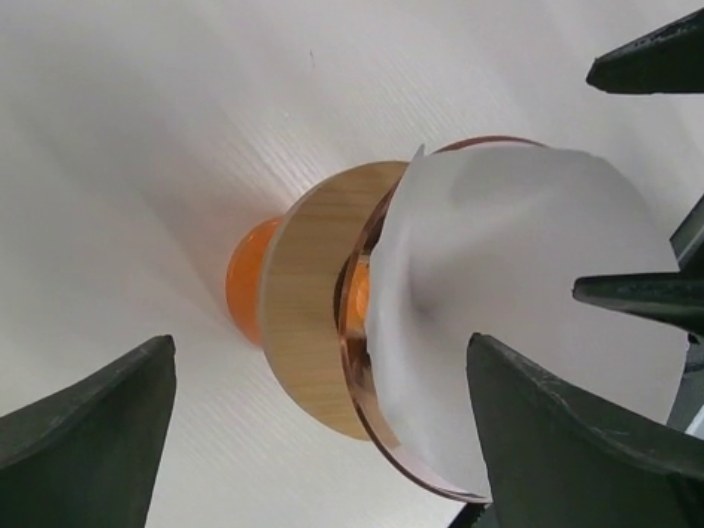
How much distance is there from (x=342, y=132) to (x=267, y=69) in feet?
0.204

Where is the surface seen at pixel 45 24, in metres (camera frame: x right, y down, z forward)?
(-0.169, -0.132, 0.315)

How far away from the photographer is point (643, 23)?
501 millimetres

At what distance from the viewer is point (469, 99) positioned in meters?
0.430

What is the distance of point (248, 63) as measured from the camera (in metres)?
0.363

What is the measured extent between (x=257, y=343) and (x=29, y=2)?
23.2 centimetres

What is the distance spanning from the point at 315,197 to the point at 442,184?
0.281ft

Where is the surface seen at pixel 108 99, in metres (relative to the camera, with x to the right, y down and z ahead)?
(-0.140, -0.094, 0.329)

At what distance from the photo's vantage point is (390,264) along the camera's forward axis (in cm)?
15.5

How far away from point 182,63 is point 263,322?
192mm

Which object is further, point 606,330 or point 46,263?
point 46,263

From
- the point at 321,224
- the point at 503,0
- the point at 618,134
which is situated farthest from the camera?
the point at 618,134

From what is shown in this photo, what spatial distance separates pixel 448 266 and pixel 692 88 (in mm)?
86

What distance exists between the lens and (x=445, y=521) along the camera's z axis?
0.426 m

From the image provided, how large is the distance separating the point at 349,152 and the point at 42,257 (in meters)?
0.199

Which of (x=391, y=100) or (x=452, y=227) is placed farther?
(x=391, y=100)

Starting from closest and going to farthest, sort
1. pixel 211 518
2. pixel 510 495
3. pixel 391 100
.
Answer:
pixel 510 495 < pixel 211 518 < pixel 391 100

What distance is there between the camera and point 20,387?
310 mm

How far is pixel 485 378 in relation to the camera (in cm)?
13.5

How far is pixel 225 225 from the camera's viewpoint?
1.172 ft

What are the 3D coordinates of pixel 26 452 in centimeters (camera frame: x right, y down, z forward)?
(-4.3, 2.5, 7.5)

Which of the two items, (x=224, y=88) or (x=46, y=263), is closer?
(x=46, y=263)

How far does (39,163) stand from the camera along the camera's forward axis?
0.314m
